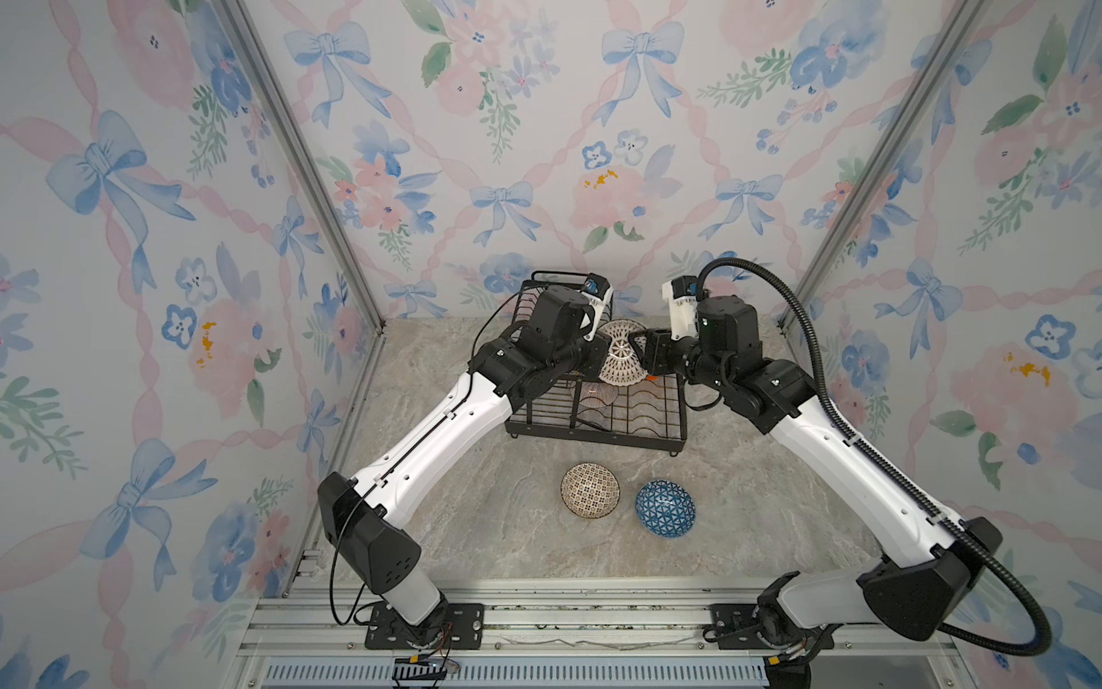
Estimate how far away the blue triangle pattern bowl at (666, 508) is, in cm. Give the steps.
Physical size ≈ 11.0 cm
Opposite edges: (647, 528), (685, 489)
Apparent size = √((685 − 647)² + (528 − 489)²) = 54 px
Focal length ≈ 430 px
Distance from the camera = focal length × physical size / apparent size = 430 × 11.0 / 54 = 87.6 cm
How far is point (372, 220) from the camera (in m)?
1.016
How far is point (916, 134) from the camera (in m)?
0.831
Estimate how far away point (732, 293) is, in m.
1.196
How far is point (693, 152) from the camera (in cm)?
90.5
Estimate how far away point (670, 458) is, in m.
0.961
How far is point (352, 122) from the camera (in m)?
0.854
